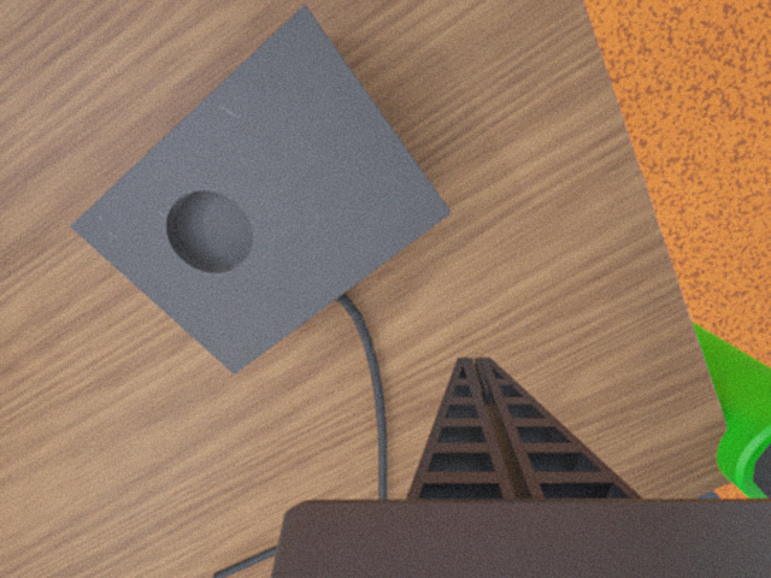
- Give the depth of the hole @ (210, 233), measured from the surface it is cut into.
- 11 millimetres
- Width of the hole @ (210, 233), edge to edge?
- 37 millimetres
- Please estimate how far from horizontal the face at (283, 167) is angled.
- 0 deg
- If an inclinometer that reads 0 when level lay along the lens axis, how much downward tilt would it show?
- 68 deg
